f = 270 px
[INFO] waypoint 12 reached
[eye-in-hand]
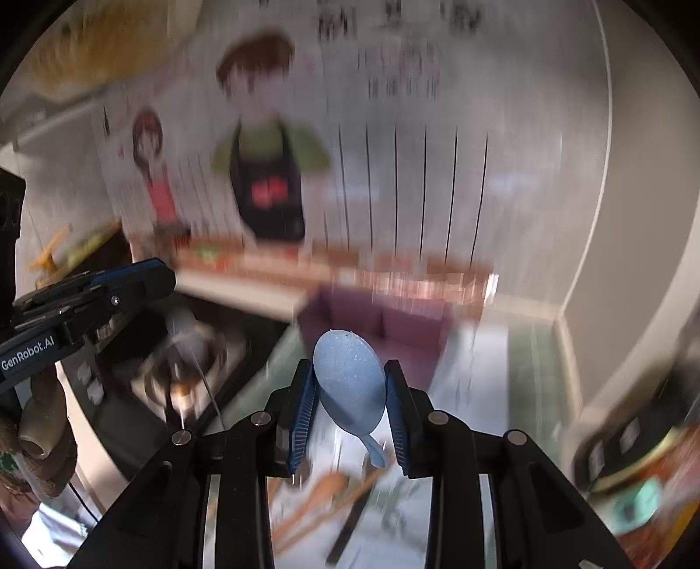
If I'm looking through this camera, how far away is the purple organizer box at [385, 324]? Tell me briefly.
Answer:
Estimated at 14.2 inches.
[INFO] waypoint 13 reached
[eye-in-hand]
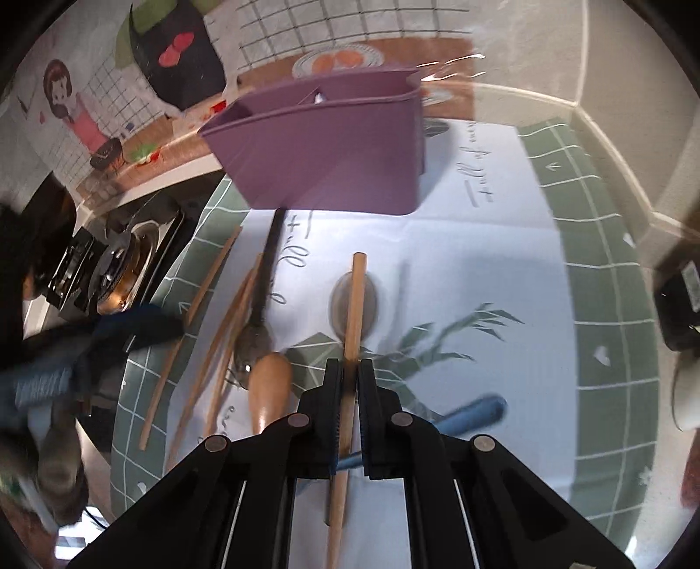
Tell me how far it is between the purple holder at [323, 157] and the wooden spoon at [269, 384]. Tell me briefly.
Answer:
It's about 6.5 inches.
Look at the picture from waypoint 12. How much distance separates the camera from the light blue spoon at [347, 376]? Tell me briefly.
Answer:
About 4.1 inches from the camera.
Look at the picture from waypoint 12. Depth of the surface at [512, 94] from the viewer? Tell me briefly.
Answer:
Approximately 8.3 inches.
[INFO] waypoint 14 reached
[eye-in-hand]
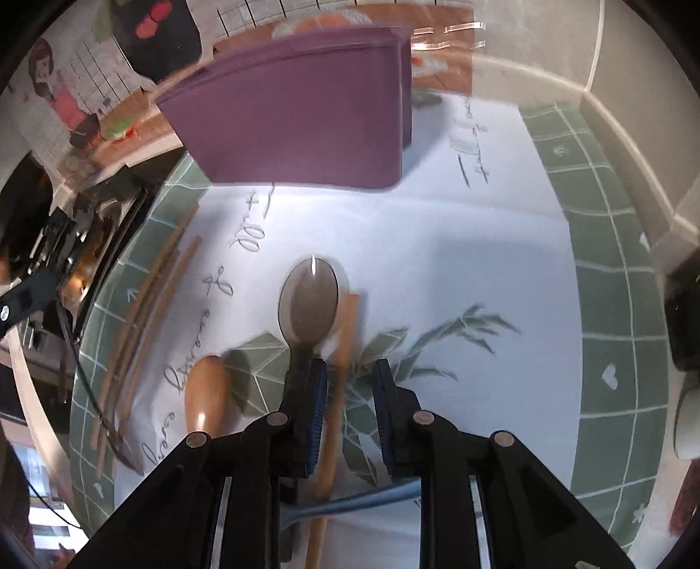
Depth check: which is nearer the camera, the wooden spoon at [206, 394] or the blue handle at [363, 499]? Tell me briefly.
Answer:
The blue handle is nearer the lens.
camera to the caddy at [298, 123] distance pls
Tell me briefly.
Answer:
Close to 5.5 inches.
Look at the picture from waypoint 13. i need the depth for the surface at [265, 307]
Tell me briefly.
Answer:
Looks like 8.0 inches.
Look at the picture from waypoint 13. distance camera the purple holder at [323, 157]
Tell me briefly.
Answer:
It's roughly 7.2 inches from the lens.
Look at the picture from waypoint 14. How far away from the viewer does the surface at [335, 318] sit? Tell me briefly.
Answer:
Depth: 5.5 inches.
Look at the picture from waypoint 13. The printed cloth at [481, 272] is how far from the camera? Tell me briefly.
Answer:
6.8 inches.
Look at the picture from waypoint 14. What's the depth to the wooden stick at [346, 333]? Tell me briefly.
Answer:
Looks like 5.4 inches.
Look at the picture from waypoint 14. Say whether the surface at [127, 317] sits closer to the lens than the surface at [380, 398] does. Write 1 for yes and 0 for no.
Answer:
0
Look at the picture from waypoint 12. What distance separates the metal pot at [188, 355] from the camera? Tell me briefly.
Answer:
About 15.1 inches from the camera.
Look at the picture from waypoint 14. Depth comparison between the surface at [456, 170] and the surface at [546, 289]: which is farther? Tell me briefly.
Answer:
The surface at [456, 170] is more distant.
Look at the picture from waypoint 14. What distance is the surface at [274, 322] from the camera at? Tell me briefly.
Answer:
I'd say 5.8 inches.
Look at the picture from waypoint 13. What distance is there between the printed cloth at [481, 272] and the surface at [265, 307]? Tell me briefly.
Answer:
roughly 6.4 inches
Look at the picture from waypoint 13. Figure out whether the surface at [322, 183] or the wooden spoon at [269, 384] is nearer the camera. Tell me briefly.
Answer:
Looks like the wooden spoon at [269, 384].
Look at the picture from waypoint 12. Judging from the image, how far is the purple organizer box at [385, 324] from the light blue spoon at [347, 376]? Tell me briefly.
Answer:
approx 10.3 inches
